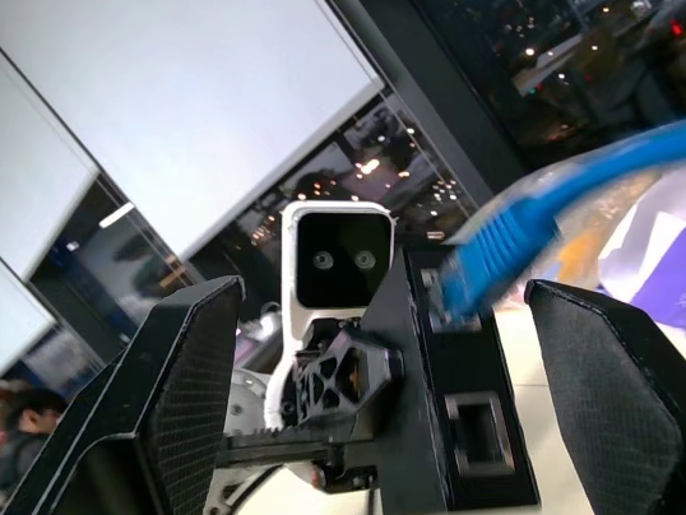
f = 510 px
Estimate the camera's range to the surface at (491,385). Report lengths in meters. A rough figure will do. Number only. -> 0.10
At what distance from the camera does the surface at (227,490) appear, in meters? A rough figure will do. Number only. -> 0.24
Find out if the surface at (367,329) is farther than 0.2 m from the camera
Reply YES or NO. -> NO
what's the real distance the surface at (375,79) to the surface at (259,398)
Report lengths in meters. A rough figure will do. Number only. -> 1.02
Give the 3D distance separating the surface at (491,385) and the surface at (227,490). Report lengths in meters. A rough figure will do. Number only. -> 0.19
How much further from the lens than the surface at (602,420) is the surface at (422,298), in meters? A rough figure will do. Number only. -> 0.04
what depth is the surface at (259,398) at
Report lengths in meters. A rough figure will do. Number only. -> 0.25
How far away from the viewer does the surface at (375,79) sit, in meters? A rough figure will do. Number only. -> 1.15
